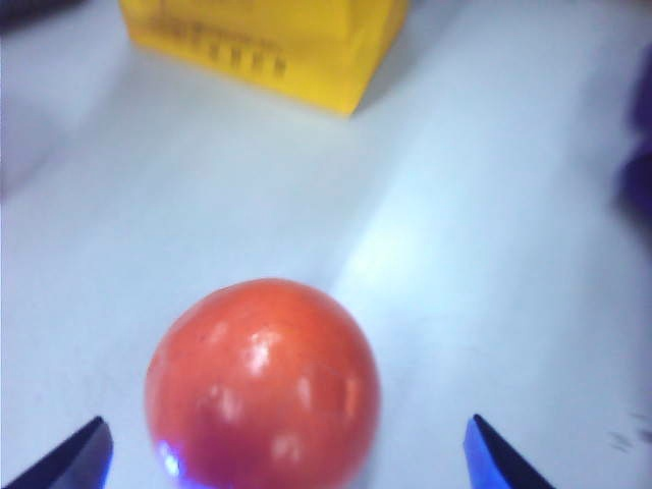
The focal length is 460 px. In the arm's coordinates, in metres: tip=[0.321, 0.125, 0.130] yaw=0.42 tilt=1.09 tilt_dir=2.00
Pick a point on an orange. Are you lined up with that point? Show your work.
Orange: pixel (263, 387)
Going straight down, the gripper lands at: (304, 451)
Gap right in the image ≈ -0.013 m
Gap up in the image ≈ 0.016 m
Image right, in the arm's axes = (cos(yaw), sin(yaw)) = (cos(0.42), sin(0.42)) = (0.913, 0.408)
Image up, in the arm's axes = (-sin(yaw), cos(yaw)) = (-0.408, 0.913)
Move = gap right × image right + gap up × image up = -0.013 × (0.913, 0.408) + 0.016 × (-0.408, 0.913) = (-0.018, 0.009) m
Goal = tip + move = (0.321, 0.125) + (-0.018, 0.009) = (0.303, 0.134) m
Length of the move = √((-0.018)² + 0.009²) = 0.02012 m
Lined up (within 0.02 m)? 0.02012 ≥ 0.02, so no
